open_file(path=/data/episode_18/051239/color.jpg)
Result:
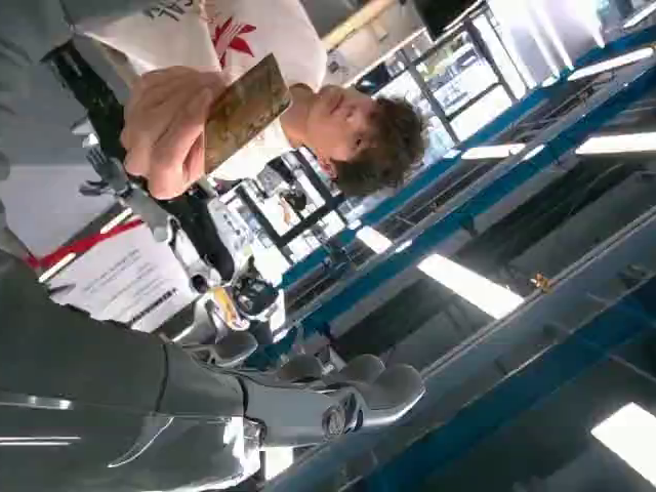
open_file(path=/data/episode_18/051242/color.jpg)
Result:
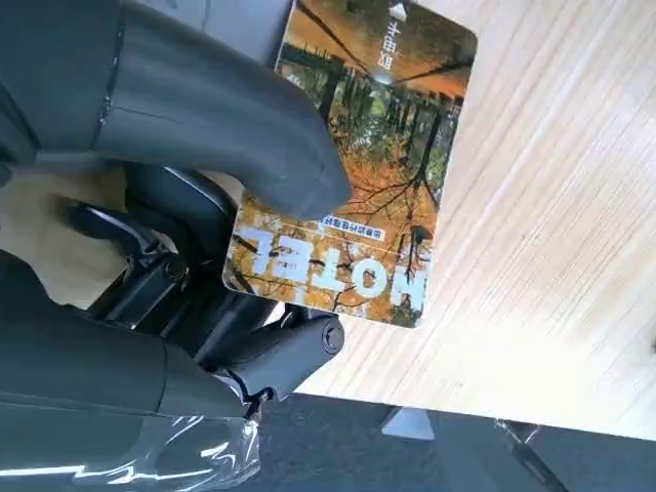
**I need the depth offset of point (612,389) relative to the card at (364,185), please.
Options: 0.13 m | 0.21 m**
0.21 m

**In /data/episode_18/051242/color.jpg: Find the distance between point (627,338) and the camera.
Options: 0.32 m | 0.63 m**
0.32 m

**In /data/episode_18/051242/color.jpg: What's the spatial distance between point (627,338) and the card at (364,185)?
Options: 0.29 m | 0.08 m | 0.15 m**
0.29 m

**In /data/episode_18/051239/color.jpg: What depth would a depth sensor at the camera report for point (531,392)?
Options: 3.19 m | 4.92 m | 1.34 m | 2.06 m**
2.06 m

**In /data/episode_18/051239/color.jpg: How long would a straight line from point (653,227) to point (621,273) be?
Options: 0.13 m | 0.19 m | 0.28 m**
0.28 m

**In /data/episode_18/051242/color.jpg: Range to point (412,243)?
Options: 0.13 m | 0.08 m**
0.13 m

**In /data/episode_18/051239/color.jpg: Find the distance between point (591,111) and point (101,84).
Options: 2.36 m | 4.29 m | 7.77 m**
4.29 m

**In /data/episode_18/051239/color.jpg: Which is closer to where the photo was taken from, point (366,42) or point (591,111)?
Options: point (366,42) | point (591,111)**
point (366,42)

